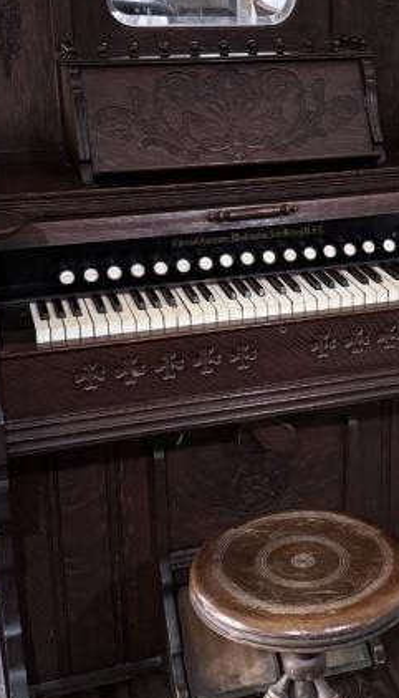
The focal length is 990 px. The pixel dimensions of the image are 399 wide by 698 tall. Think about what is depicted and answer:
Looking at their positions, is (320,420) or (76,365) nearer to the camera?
(76,365)

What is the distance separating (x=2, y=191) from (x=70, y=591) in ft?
2.78

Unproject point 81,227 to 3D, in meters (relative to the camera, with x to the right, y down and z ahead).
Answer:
(-0.21, -0.22, 1.76)

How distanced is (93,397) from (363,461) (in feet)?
2.43

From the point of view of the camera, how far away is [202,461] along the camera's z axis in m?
2.06

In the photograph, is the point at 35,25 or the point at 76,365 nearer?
the point at 76,365

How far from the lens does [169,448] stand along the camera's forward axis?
2.02m

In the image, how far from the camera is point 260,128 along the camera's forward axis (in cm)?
188

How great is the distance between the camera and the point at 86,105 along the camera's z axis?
1814 mm

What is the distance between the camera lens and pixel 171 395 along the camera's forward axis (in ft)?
5.70

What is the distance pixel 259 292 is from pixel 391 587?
559 mm

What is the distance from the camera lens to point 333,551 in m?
1.67

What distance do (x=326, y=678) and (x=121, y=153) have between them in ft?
3.88

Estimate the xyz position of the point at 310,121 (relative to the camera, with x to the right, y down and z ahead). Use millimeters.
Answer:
(217, -443, 1903)

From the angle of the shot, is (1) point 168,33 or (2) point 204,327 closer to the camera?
(2) point 204,327

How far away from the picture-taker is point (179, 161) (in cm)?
183

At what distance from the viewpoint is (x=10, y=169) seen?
1962 millimetres

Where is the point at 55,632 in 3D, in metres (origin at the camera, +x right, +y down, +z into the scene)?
(-0.30, 0.58, 2.12)

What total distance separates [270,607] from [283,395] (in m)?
0.41

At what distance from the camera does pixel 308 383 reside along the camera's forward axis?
1798 millimetres

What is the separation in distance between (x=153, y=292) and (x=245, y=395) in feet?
0.83
